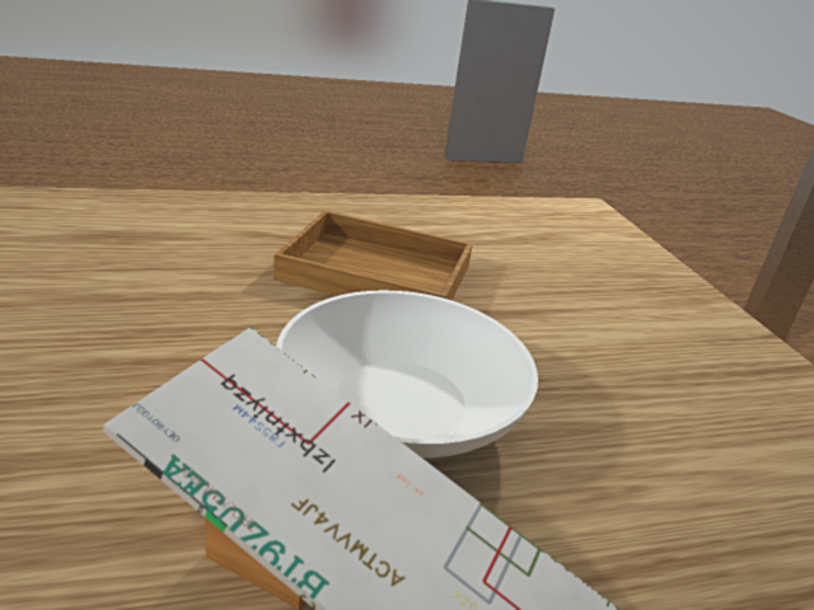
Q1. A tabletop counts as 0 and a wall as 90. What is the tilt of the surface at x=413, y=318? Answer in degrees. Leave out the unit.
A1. 49

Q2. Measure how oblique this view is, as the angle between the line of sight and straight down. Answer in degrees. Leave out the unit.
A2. 60

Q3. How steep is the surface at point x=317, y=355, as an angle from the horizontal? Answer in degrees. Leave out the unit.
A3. 35

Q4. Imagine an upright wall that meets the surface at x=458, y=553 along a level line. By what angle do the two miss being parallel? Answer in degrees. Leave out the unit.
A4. 71

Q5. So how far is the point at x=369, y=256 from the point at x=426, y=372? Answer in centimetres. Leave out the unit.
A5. 19.3

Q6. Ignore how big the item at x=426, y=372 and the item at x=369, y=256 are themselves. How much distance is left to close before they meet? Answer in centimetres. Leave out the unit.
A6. 3.9

